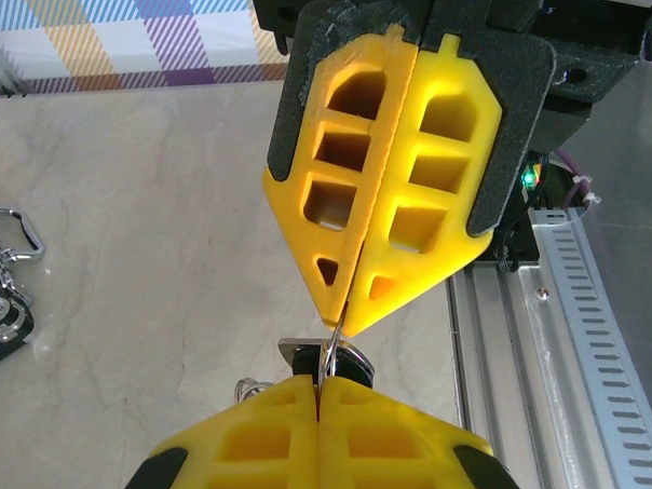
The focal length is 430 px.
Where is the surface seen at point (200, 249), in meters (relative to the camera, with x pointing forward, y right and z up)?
(0.456, -0.136, -0.006)

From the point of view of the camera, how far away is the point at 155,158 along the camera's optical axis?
560 mm

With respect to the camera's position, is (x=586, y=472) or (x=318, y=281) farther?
(x=586, y=472)

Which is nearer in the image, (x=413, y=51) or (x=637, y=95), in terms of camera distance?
(x=413, y=51)

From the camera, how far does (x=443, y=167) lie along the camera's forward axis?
0.294ft

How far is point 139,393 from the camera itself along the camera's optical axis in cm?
36.3

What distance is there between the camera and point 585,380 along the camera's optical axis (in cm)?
34.0

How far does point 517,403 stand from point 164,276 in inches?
13.67

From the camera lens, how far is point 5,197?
1.777ft

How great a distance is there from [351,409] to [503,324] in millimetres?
338

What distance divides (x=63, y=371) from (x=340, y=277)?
1.301 ft

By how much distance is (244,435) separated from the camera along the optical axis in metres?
0.07

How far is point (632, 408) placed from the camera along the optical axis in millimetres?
325

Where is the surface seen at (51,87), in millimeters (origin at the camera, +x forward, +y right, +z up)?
(776, -518, 295)

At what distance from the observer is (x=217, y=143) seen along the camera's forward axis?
0.57 m

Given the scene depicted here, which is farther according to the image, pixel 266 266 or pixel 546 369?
pixel 266 266

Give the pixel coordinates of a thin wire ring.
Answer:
[330,348]

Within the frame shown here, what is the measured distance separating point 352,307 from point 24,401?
1.344 ft
